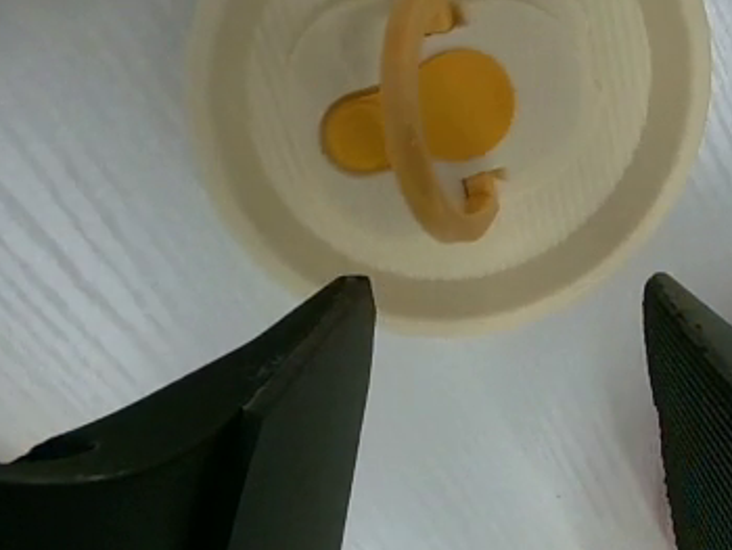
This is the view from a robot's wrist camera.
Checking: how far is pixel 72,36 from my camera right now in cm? 18.1 cm
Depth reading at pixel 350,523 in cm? 24.7 cm
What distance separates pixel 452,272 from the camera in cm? 19.6 cm
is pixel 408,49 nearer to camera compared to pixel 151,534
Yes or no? no
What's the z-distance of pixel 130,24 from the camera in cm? 18.0 cm
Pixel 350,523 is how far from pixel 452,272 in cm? 9.2 cm
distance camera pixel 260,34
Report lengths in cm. 16.6 cm
